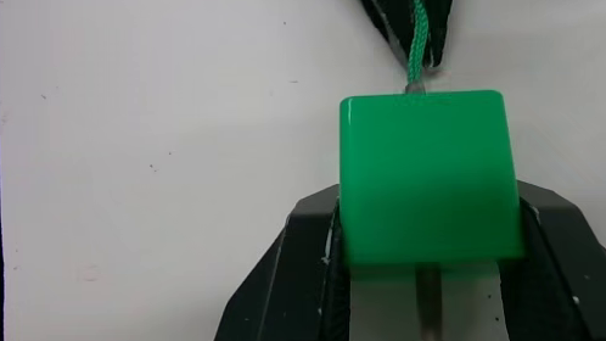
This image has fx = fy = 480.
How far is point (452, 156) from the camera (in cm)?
7.7
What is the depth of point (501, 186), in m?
0.075
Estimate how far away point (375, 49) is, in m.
0.111
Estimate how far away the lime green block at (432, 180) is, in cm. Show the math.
Physical size ≈ 2.8 cm
Opposite edges: (341, 185), (515, 177)
Size in the image = sqrt((515 - 341)^2 + (185 - 177)^2) = 174 px
Distance from the camera = focal length * physical size / size in the image = 480 * 2.8 / 174 = 7.7 cm
